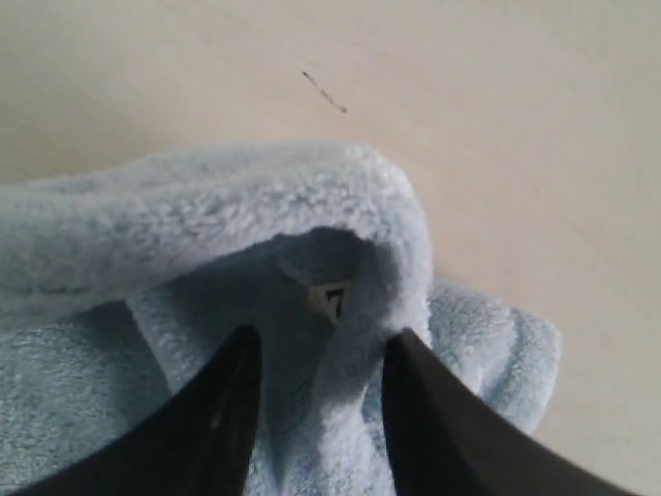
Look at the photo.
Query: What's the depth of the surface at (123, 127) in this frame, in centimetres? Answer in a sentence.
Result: The surface at (123, 127) is at a depth of 17.5 centimetres.
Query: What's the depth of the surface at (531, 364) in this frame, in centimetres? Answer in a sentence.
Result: The surface at (531, 364) is at a depth of 17.4 centimetres.
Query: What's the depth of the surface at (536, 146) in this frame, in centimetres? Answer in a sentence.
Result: The surface at (536, 146) is at a depth of 20.3 centimetres.
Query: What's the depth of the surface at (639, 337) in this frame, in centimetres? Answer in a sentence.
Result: The surface at (639, 337) is at a depth of 19.9 centimetres.
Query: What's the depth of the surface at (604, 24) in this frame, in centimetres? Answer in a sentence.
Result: The surface at (604, 24) is at a depth of 21.7 centimetres.
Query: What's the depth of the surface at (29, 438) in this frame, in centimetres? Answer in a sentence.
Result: The surface at (29, 438) is at a depth of 14.6 centimetres.
